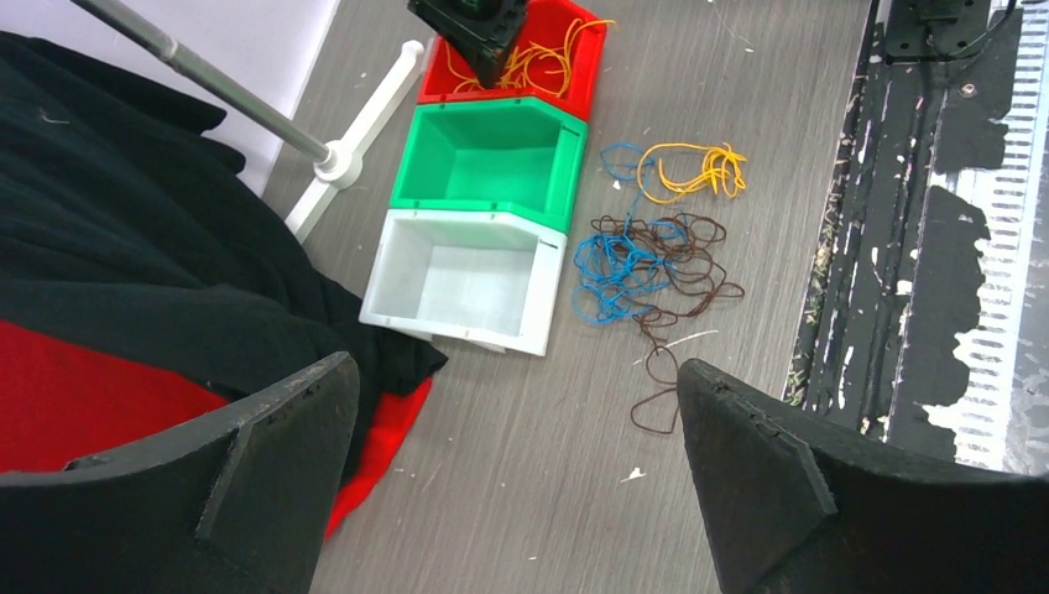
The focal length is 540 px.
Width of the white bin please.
12 cm.
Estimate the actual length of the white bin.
18 cm.
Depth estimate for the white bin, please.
58 cm.
